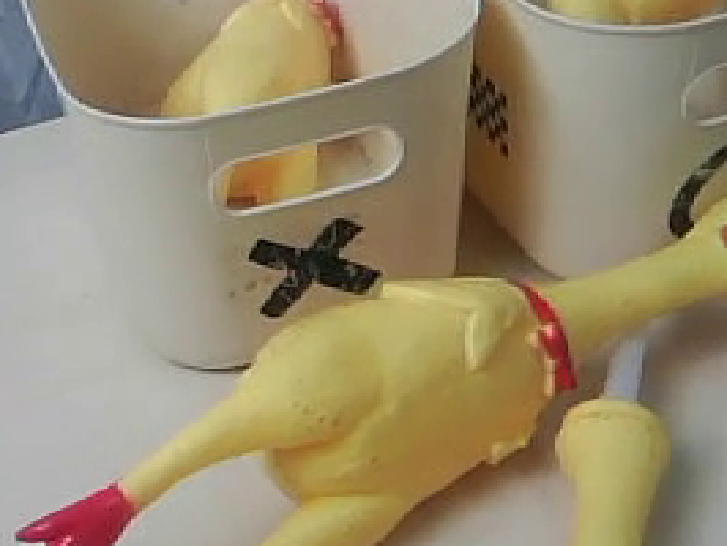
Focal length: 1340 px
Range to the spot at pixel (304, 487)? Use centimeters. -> ~50.1 cm
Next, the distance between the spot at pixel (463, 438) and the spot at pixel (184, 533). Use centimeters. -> ~11.9 cm
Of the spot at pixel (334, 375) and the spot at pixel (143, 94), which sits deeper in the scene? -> the spot at pixel (143, 94)
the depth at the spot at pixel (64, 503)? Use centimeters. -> ~54.9 cm
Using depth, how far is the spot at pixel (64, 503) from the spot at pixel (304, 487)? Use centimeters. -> ~11.4 cm
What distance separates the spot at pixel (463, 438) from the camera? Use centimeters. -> ~51.6 cm
